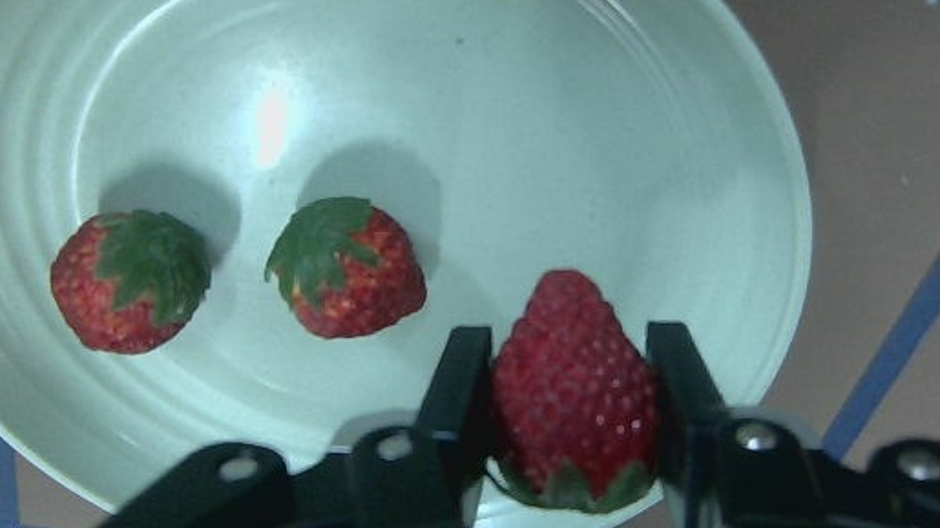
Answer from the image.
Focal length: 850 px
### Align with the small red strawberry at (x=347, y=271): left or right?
left

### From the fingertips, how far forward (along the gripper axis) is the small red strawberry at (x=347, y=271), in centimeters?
2.3 centimeters

